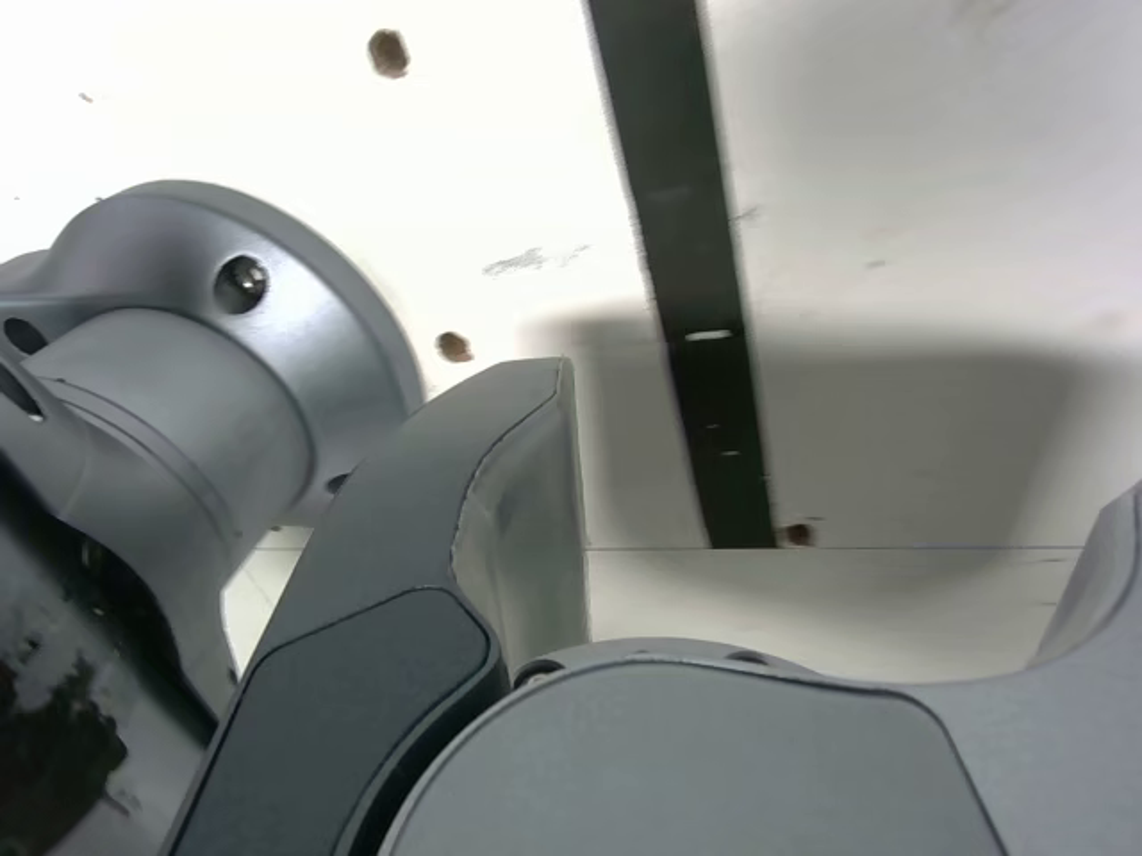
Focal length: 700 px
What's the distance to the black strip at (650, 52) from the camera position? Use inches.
4.9 in

